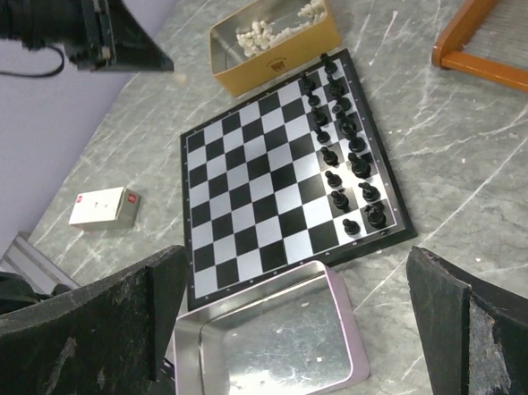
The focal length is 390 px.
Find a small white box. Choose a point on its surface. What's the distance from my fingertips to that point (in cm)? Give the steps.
Where the fingertips would meet: at (296, 256), depth ≈ 14.9 cm
Small white box: at (105, 208), depth ≈ 58.2 cm
Ahead = object depth - fingertip depth = 58.2 - 14.9 = 43.3 cm
Right of the fingertips ≈ -30.5 cm
Down from the fingertips ≈ -1.7 cm
Straight-line distance = √(ahead² + right² + down²) = √(43.3² + (-30.5)² + (-1.7)²) = 53.0 cm
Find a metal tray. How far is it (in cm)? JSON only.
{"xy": [271, 351], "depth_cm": 41.6}
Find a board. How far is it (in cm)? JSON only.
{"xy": [263, 217], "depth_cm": 47.1}
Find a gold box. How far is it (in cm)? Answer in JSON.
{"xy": [242, 72], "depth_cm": 56.2}
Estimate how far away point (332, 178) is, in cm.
43.7
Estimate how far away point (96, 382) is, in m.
0.088
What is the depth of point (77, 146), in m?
0.743
